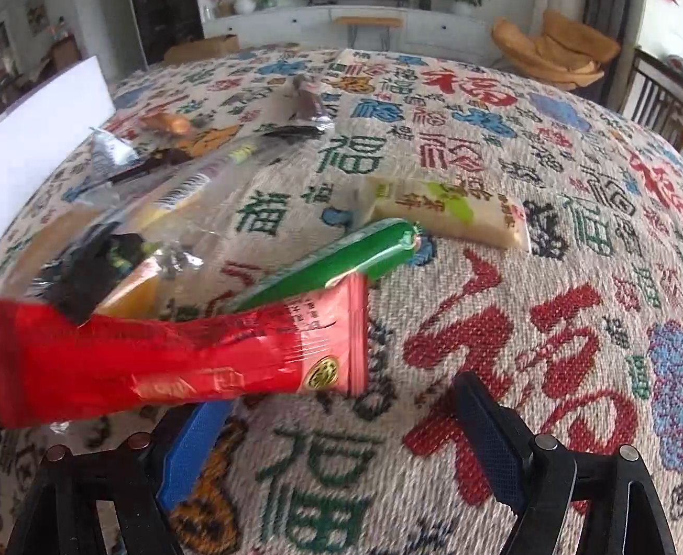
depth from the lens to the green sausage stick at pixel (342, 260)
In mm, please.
133 mm
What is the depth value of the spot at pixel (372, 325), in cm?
13.1 cm
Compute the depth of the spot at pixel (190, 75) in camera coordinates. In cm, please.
38.5 cm
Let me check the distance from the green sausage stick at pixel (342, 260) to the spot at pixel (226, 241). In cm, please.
6.9 cm
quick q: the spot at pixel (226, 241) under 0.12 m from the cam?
no
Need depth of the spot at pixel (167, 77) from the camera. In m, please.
0.406 m
